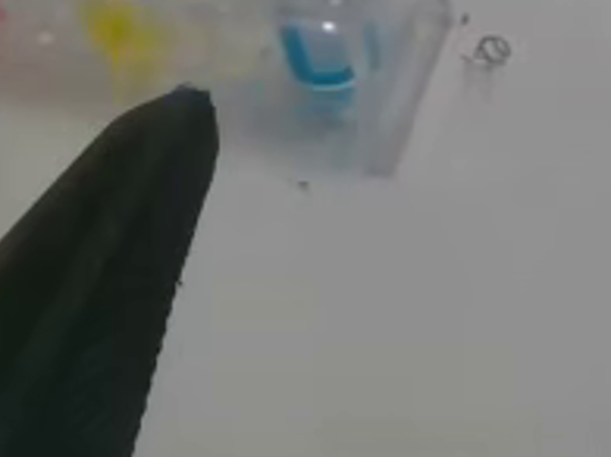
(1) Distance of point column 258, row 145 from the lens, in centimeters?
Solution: Approximately 37.8 centimeters
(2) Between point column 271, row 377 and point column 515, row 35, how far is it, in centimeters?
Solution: Approximately 16.5 centimeters
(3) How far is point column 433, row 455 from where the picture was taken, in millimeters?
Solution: Approximately 299 millimeters
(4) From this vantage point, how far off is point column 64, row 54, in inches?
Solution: Approximately 16.4 inches
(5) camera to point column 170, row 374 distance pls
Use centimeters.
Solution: Approximately 33.0 centimeters
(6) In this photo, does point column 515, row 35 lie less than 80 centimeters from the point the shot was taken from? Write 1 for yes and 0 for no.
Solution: 1
